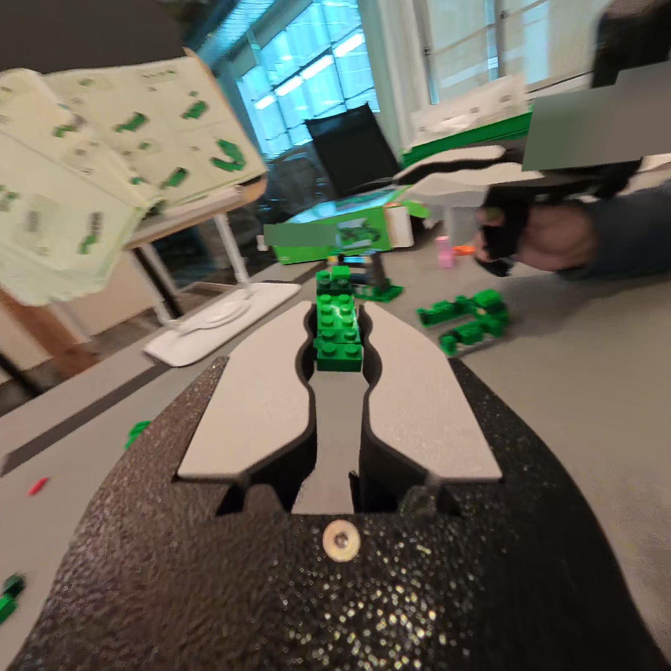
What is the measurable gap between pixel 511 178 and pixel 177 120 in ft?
1.429

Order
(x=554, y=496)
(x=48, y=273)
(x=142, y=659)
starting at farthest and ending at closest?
1. (x=48, y=273)
2. (x=554, y=496)
3. (x=142, y=659)

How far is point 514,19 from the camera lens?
9.916ft

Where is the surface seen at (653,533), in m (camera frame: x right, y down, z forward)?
(0.132, 0.081, 0.129)

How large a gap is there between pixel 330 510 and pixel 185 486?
14.0cm

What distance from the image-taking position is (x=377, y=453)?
0.071 meters

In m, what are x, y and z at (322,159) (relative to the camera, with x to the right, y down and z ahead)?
(-0.055, -0.786, 1.334)

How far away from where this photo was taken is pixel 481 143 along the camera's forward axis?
0.866ft

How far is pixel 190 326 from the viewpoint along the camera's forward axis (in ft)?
1.615

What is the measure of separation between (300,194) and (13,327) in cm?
310.0

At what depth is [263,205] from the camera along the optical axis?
3.626 m

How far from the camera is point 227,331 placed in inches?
17.26

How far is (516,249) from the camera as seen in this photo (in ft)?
0.849

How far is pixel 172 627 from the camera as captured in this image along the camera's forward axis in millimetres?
42

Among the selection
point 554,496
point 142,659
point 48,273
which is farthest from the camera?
point 48,273

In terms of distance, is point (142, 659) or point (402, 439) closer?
point (142, 659)

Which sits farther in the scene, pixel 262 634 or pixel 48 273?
pixel 48 273

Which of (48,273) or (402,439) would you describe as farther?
(48,273)

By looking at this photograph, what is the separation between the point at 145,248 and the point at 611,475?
4.014 meters

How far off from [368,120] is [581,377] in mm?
1681

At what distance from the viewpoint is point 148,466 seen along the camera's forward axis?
6.5 cm

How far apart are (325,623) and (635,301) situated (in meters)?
0.324

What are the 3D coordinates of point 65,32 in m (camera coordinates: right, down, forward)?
(-0.313, -0.354, 0.348)
